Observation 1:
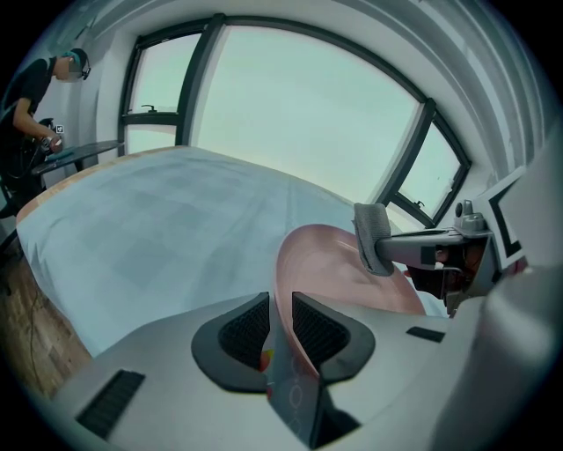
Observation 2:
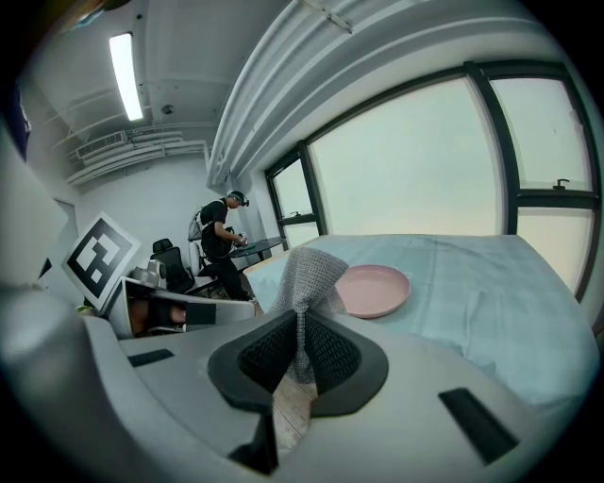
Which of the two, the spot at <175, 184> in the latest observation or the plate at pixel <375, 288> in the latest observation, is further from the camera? The spot at <175, 184> in the latest observation.
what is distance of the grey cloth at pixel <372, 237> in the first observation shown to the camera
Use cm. 15.6 cm.
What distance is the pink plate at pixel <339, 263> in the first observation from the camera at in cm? 19.8 cm.
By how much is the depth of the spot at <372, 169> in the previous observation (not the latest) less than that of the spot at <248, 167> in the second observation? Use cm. 115.8 cm.
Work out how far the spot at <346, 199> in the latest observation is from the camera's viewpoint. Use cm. 136.1 cm.
